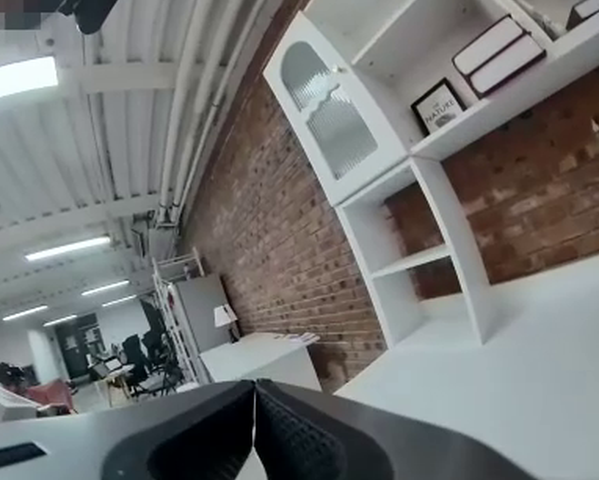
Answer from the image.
Prompt: How far does the camera sit from the spot at (x=110, y=201) (feet)? No need to be exact. Just the number.
Response: 8

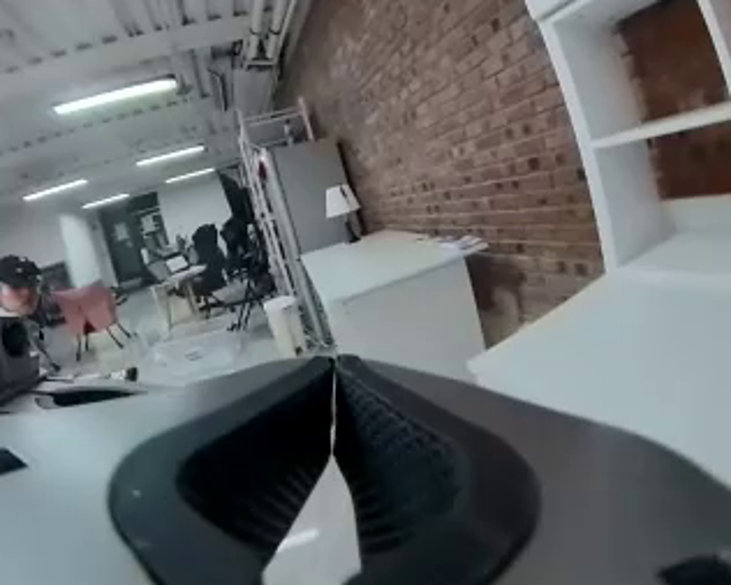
Prompt: How far does the camera sit from the spot at (x=68, y=250) (feet)? No need to be exact. Just the number.
Response: 14

